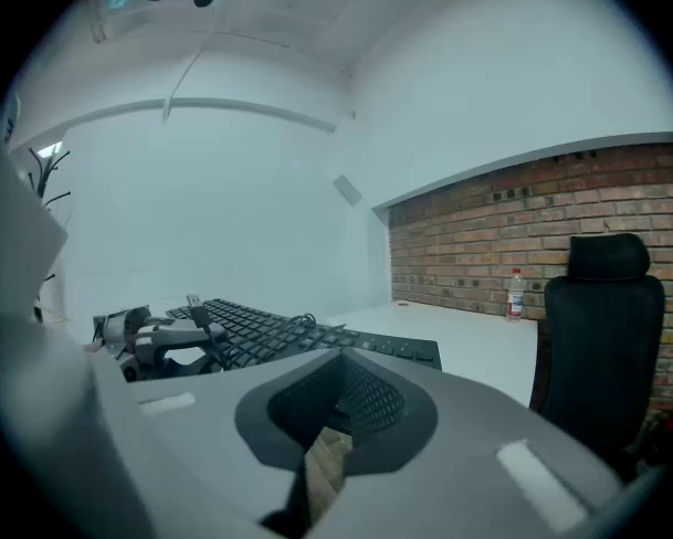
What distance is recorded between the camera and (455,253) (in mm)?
808

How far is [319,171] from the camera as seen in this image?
1.17m

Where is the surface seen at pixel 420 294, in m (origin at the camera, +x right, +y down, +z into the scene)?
(0.557, 0.166, 1.027)

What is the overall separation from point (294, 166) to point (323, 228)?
0.50 metres

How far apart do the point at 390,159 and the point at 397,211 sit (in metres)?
0.38

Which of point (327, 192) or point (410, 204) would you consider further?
point (327, 192)

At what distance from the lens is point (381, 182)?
1.07 meters

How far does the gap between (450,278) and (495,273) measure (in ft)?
0.83

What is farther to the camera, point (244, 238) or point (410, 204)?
point (410, 204)

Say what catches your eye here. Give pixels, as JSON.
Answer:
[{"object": "keyboard", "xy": [266, 327]}]

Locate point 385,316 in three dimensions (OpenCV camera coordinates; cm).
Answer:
(26.0, 25.3, 85.4)

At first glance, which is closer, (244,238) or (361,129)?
(244,238)

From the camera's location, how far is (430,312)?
0.83 metres

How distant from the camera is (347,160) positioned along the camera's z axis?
1.24 meters

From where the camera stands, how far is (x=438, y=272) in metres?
0.91

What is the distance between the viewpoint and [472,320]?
0.62 meters

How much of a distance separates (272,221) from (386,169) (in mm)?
844

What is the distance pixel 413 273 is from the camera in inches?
42.24
